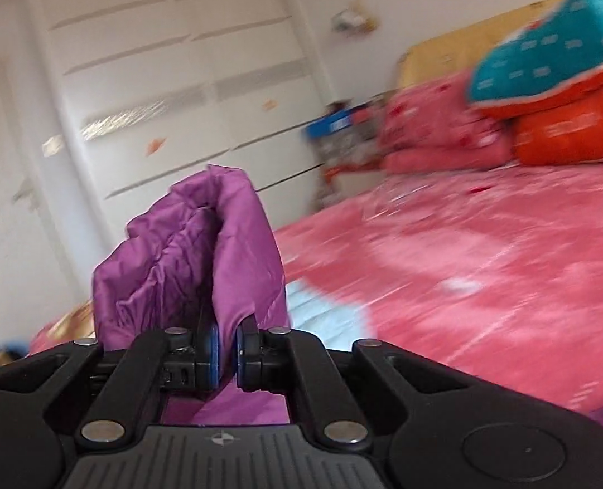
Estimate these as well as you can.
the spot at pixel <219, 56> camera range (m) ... 2.24
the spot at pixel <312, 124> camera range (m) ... 2.45
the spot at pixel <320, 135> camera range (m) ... 2.42
